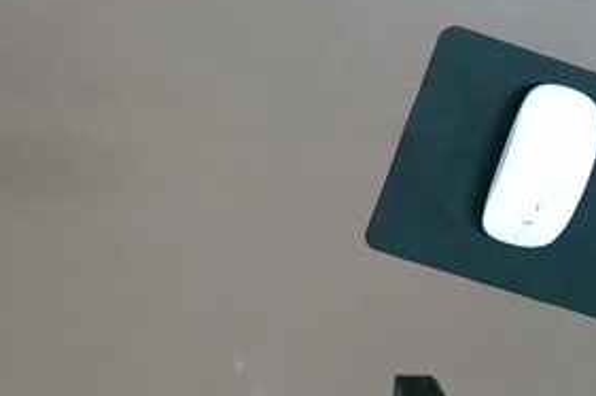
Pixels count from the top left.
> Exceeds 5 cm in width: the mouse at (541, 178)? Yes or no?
yes
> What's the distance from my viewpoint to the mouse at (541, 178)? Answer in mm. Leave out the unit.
532
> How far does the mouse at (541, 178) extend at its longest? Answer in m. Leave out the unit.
0.11
